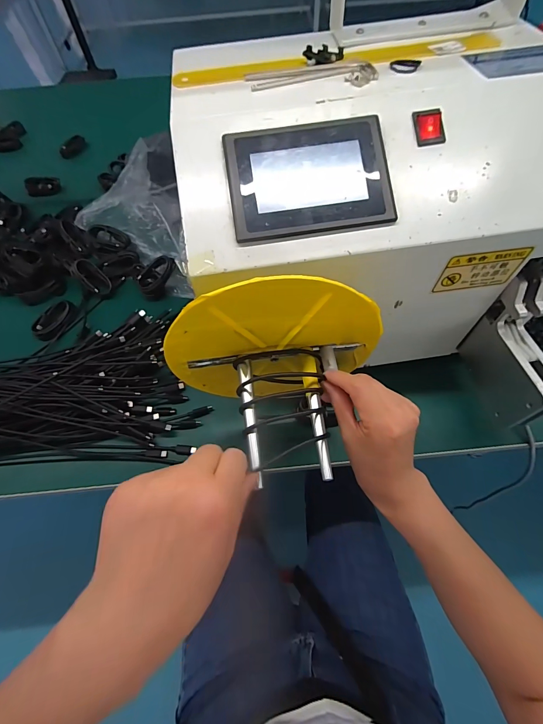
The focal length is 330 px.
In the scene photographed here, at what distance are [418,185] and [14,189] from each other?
841mm

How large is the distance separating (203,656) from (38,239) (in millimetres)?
721

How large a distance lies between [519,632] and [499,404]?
0.222 metres

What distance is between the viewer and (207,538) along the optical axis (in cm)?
17.2

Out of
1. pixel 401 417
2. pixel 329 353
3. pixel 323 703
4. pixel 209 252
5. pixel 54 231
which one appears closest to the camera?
pixel 401 417

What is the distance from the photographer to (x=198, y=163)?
0.285 m

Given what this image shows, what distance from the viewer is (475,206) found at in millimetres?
282

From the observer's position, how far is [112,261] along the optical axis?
574mm

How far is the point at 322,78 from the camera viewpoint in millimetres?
308

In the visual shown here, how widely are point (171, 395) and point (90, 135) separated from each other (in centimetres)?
77.3

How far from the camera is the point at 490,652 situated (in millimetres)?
290

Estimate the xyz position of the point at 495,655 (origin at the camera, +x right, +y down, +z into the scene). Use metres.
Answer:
(0.193, 0.252, 0.287)

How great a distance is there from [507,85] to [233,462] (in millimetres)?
393

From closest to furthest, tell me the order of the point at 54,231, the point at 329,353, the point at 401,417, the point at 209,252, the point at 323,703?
the point at 401,417, the point at 209,252, the point at 329,353, the point at 323,703, the point at 54,231

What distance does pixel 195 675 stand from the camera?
1.478 feet

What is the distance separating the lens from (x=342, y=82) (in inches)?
12.03

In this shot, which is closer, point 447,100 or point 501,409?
point 447,100

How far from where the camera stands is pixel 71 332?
1.709 ft

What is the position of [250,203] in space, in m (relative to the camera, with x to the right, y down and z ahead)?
(-0.018, -0.136, 0.278)

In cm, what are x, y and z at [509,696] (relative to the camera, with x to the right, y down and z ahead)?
(20.0, 28.1, 28.1)

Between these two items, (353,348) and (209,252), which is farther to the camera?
(353,348)

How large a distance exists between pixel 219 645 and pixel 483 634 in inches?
13.60
